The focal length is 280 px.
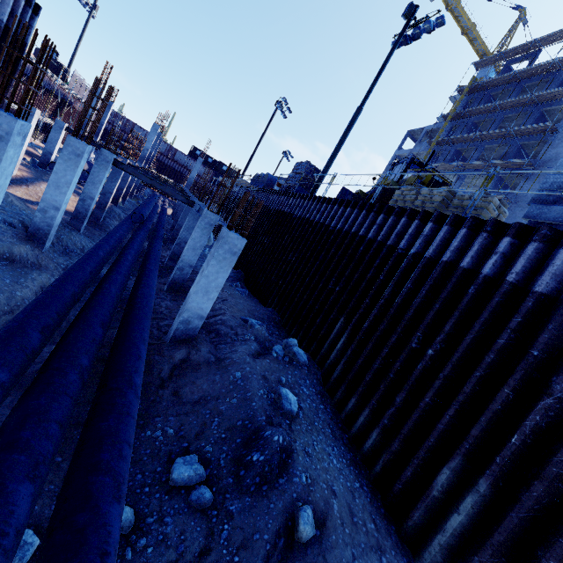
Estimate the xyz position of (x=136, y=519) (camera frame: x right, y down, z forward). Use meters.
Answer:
(-2.18, 3.59, 4.25)

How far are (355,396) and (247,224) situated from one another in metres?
5.44

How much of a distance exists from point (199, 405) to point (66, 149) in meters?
9.59

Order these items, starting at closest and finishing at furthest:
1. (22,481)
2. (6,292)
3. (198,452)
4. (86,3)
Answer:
(22,481) → (198,452) → (6,292) → (86,3)

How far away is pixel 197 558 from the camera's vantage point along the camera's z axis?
3.99 m

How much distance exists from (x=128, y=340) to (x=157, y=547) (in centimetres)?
339

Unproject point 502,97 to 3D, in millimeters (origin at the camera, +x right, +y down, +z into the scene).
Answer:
(29817, -24837, 37938)

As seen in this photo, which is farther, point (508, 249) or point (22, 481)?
point (508, 249)

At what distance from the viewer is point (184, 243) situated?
1661 cm

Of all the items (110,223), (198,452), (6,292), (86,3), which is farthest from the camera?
(86,3)

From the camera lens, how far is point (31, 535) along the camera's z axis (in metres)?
3.52

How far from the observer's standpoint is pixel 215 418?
604cm

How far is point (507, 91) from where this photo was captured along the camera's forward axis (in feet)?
121

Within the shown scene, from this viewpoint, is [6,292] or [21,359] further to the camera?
[6,292]

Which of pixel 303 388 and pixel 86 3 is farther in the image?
pixel 86 3

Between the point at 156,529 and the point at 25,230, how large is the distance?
1200cm

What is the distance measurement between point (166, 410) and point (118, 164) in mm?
13489

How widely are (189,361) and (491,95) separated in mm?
51881

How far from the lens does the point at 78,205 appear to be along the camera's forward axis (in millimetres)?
14258

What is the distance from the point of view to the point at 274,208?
59.9 feet

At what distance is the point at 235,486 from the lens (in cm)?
491

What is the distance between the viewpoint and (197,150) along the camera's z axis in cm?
6116

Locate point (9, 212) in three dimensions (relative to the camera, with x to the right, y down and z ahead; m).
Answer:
(-10.74, -2.72, 11.10)
